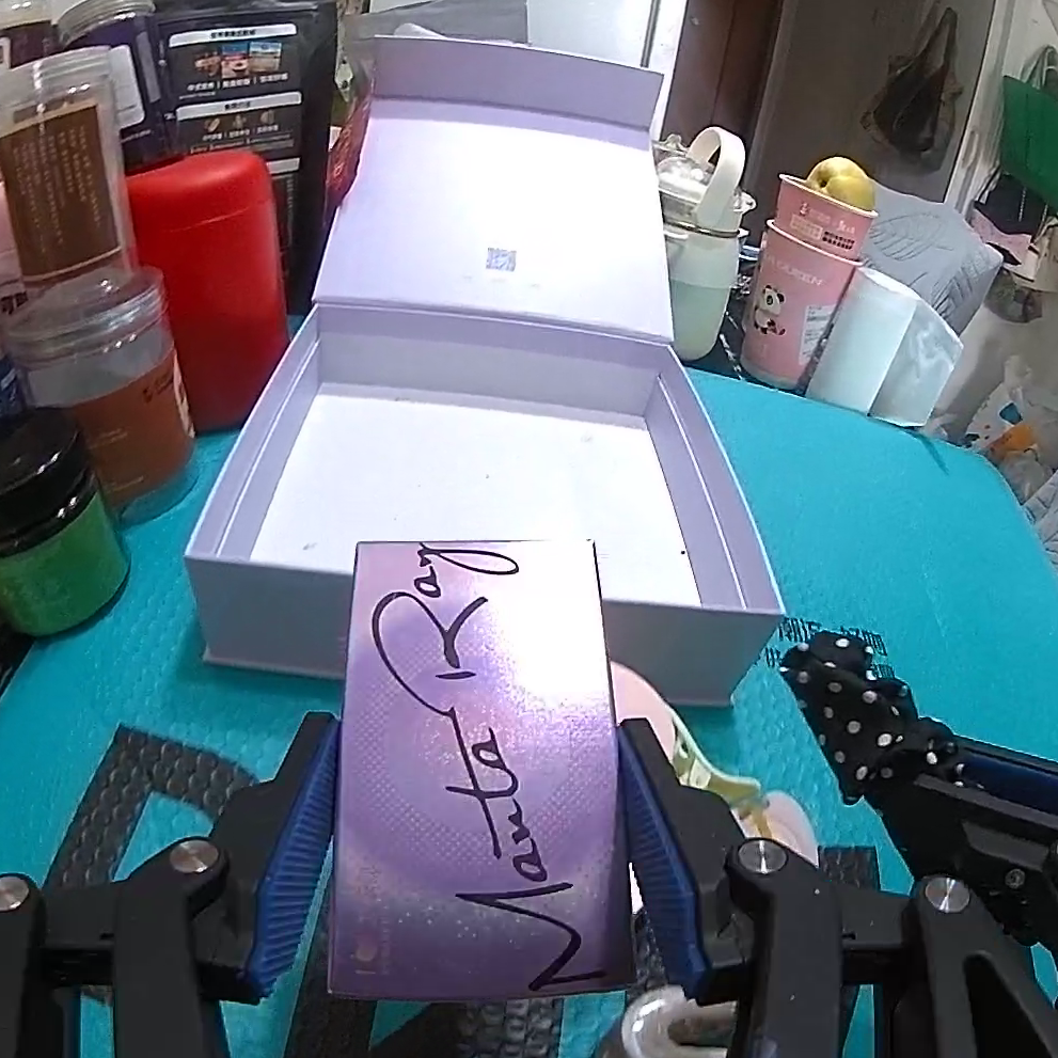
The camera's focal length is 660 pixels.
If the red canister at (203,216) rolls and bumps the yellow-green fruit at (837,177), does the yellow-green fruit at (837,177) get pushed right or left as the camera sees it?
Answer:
Right.
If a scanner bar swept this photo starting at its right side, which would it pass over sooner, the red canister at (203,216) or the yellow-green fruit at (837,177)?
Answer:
The yellow-green fruit.
